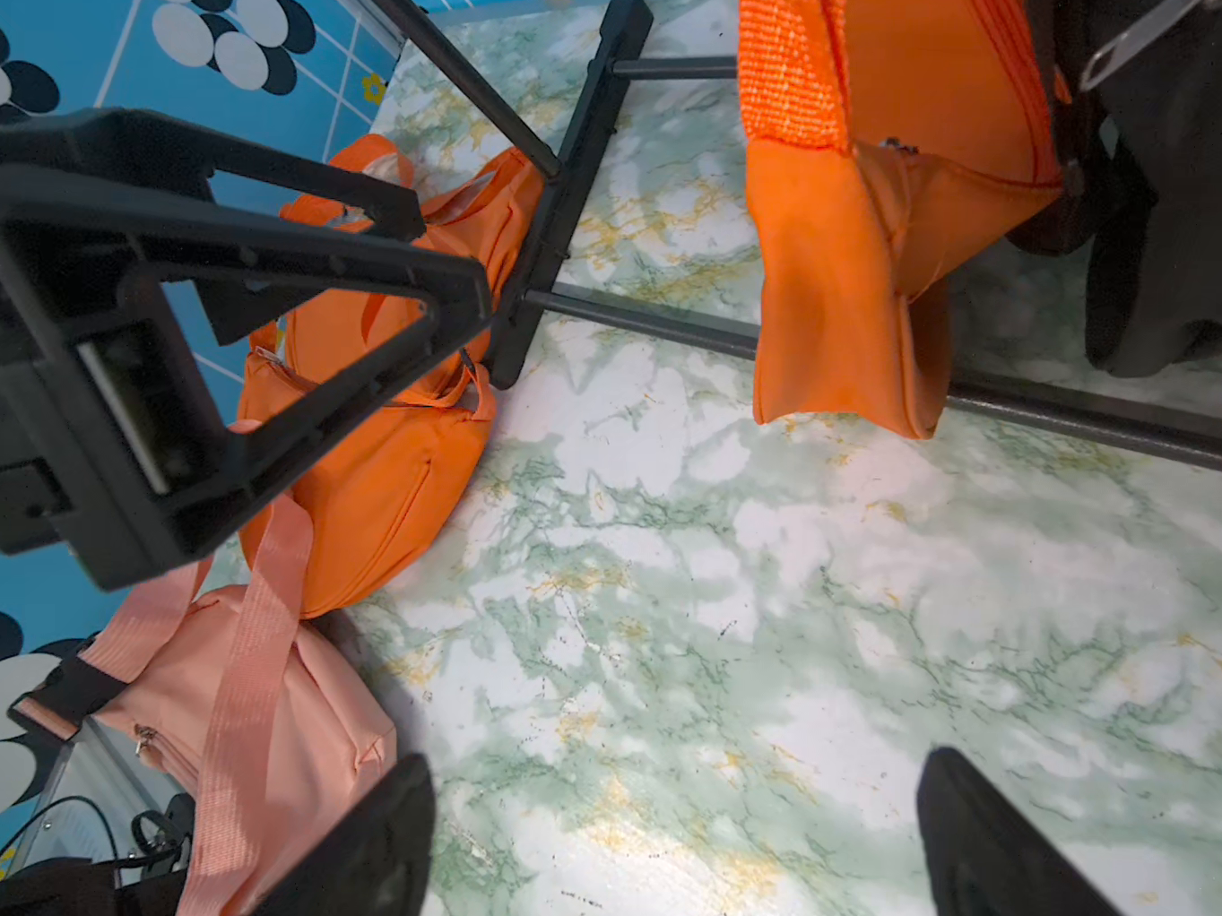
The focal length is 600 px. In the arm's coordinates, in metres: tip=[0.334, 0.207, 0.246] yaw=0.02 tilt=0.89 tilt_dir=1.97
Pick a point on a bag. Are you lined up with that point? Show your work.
Bag: pixel (857, 176)
Spot straight below the gripper: (860, 710)
Offset right in the picture ~ 0.036 m
Offset up in the picture ~ 0.144 m
Picture right, in the arm's axes = (cos(yaw), sin(yaw)) = (cos(0.02), sin(0.02)) = (1.000, 0.020)
Picture up, in the arm's axes = (-sin(yaw), cos(yaw)) = (-0.020, 1.000)
Move = offset right * picture right + offset up * picture up = 0.036 * (1.000, 0.020) + 0.144 * (-0.020, 1.000) = (0.033, 0.145) m
Goal = tip + move = (0.334, 0.207) + (0.033, 0.145) = (0.367, 0.352) m
Length of the move = sqrt(0.033**2 + 0.145**2) = 0.149 m
Lined up (within 0.02 m)? 0.149 >= 0.02, so no
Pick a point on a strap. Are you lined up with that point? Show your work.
Strap: pixel (242, 721)
Spot straight below the gripper: (860, 710)
Offset right in the picture ~ -0.392 m
Offset up in the picture ~ -0.015 m
Picture right, in the arm's axes = (cos(yaw), sin(yaw)) = (cos(0.02), sin(0.02)) = (1.000, 0.020)
Picture up, in the arm's axes = (-sin(yaw), cos(yaw)) = (-0.020, 1.000)
Move = offset right * picture right + offset up * picture up = -0.392 * (1.000, 0.020) + (-0.015) * (-0.020, 1.000) = (-0.392, -0.023) m
Goal = tip + move = (0.334, 0.207) + (-0.392, -0.023) = (-0.058, 0.184) m
Length of the move = sqrt((-0.392)**2 + (-0.023)**2) = 0.393 m
Lined up (within 0.02 m)? 0.393 >= 0.02, so no
